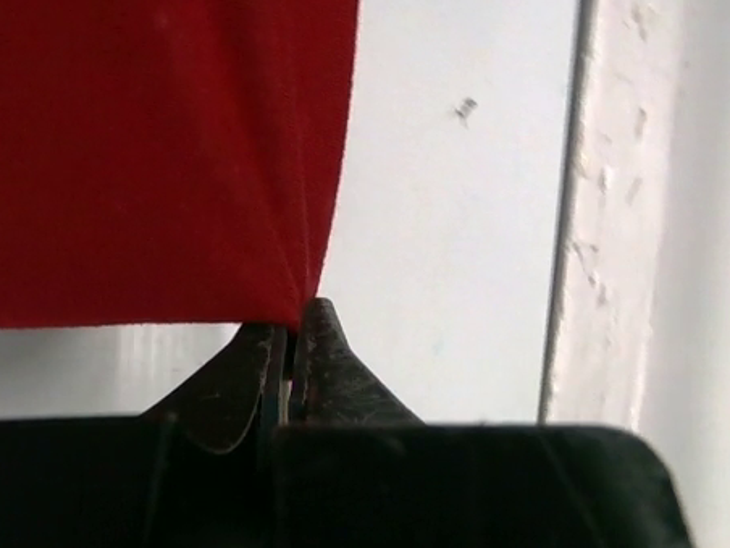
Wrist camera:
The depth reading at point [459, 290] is 287 mm.
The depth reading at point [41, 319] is 153 mm.
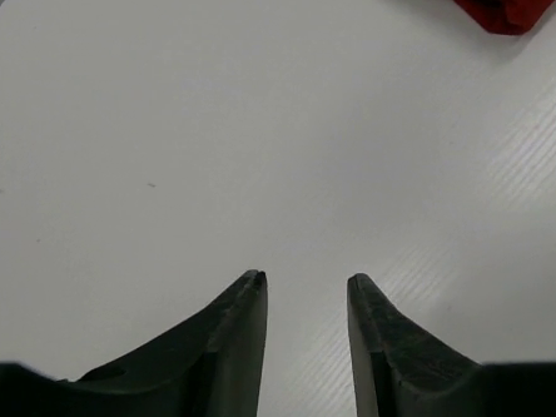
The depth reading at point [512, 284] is 270 mm.
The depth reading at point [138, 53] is 404 mm.
